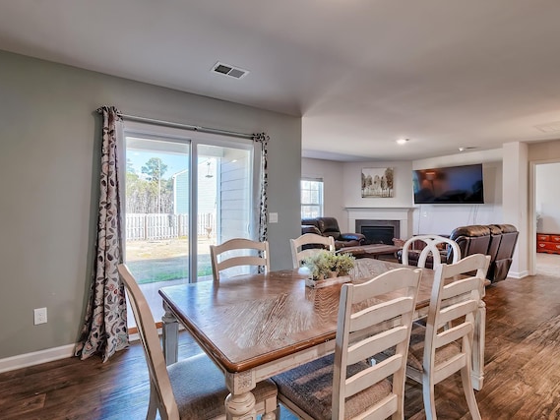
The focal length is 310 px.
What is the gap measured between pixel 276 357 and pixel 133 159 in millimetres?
2519

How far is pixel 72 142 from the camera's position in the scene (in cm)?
255

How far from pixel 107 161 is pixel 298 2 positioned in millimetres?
1924

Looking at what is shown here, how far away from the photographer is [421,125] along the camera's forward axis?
4.40 m

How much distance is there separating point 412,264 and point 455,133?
214 centimetres

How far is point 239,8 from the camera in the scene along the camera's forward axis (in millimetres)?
1813

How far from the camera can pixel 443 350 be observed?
1.72 metres

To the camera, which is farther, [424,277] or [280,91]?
[280,91]

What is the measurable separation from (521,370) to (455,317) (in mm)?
1419

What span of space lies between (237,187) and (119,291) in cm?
161

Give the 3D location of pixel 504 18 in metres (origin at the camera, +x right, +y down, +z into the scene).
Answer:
(1.37, -1.17, 1.91)

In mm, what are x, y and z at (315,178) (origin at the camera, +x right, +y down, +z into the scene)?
(875, -780, 7690)

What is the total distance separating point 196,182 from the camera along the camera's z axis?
10.6ft

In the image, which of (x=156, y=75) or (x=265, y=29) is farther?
(x=156, y=75)

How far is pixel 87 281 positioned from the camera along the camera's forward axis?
8.59 ft

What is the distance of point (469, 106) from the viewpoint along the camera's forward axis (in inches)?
140

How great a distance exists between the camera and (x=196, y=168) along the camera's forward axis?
3.23m

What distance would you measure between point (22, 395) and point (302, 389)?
1960 millimetres

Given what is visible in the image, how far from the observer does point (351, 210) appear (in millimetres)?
8186

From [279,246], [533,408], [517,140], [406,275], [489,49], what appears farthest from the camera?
[517,140]

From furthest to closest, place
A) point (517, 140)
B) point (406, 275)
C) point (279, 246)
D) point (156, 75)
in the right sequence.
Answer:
point (517, 140), point (279, 246), point (156, 75), point (406, 275)

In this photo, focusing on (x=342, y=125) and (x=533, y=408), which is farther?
(x=342, y=125)

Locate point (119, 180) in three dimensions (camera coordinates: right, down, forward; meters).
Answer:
(-1.41, -0.26, 2.70)
